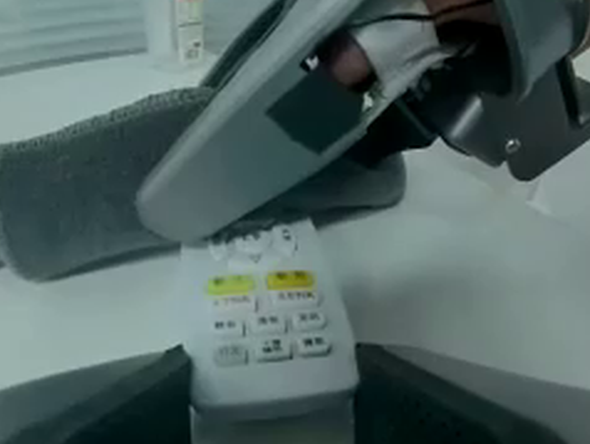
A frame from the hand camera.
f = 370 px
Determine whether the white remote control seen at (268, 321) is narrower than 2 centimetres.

No.

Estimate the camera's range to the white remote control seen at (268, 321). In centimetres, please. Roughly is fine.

The camera is 10 centimetres from the white remote control seen at (268, 321).

